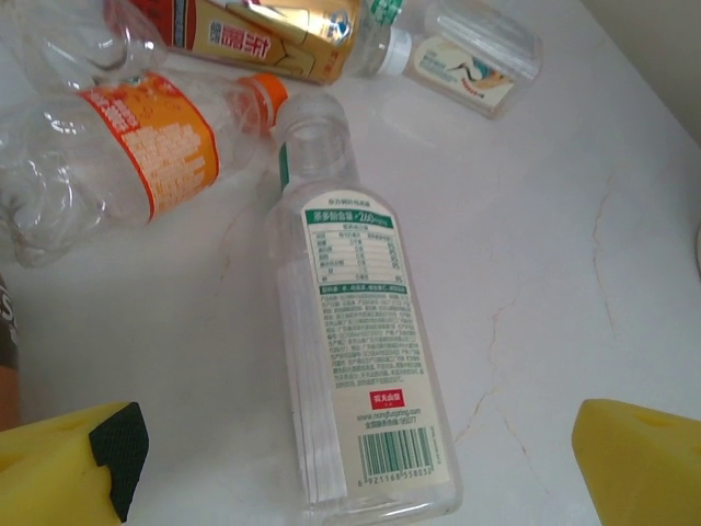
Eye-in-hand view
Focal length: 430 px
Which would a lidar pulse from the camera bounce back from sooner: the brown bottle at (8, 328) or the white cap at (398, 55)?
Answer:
the brown bottle
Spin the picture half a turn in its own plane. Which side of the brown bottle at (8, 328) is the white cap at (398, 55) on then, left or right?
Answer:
left
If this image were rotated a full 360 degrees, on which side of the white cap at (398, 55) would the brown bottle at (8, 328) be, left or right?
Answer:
left
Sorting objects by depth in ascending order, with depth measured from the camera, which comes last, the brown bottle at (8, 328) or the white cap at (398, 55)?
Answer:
the white cap
